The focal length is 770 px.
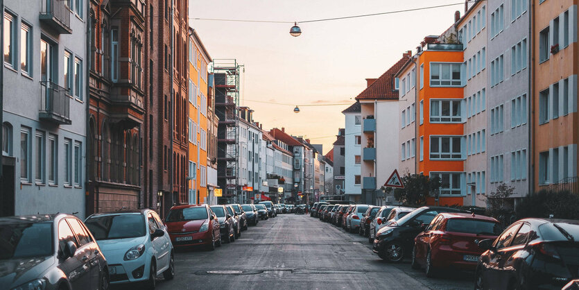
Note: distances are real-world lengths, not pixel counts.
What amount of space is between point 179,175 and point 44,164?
101 feet

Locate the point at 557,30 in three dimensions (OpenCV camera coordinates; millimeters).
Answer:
(11333, -4830, 32812)

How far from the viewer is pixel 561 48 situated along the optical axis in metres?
31.5

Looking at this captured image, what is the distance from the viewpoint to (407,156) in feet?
213

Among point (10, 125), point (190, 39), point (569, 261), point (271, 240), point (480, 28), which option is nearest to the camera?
point (569, 261)

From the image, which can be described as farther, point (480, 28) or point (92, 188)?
point (480, 28)

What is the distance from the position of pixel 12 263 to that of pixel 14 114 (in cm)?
1441

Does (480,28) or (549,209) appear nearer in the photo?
(549,209)

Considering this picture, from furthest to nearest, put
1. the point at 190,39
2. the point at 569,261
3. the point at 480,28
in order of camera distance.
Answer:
the point at 190,39 → the point at 480,28 → the point at 569,261

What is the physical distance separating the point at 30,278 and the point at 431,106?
49.6 meters

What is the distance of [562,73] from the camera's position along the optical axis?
3128cm

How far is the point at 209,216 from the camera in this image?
88.4ft

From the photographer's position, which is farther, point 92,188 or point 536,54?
point 536,54

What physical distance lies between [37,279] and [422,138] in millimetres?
50535

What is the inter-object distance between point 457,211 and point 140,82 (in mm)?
17902

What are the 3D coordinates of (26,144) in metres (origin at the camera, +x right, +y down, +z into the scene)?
(-8.05, -0.01, 23.73)

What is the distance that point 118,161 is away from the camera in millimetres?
35000

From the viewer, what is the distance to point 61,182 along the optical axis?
2662cm

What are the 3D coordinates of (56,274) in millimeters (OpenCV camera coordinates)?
(-2685, 1490, 8930)

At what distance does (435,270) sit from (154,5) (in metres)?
33.0

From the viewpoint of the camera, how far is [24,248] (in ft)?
31.1

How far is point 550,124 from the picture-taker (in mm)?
33188

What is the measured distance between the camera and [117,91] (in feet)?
107
